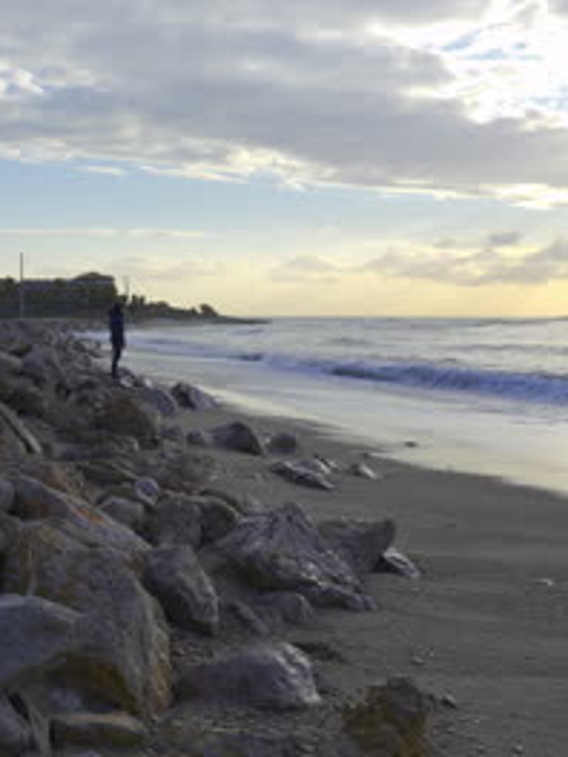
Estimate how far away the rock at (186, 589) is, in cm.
367.2
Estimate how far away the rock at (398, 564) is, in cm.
494.7
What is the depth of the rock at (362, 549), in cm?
494.7
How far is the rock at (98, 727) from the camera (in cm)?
274.6
